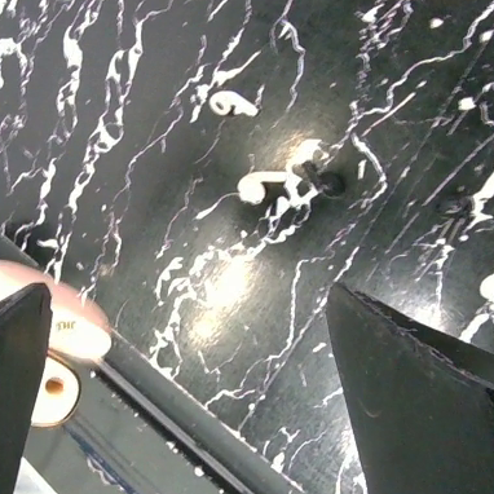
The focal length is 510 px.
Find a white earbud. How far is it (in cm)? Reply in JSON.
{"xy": [226, 104], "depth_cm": 33.6}
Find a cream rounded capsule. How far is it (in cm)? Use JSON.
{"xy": [79, 334], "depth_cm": 16.3}
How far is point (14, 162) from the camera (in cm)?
44.6
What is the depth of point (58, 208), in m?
0.42
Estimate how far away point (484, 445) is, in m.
0.07
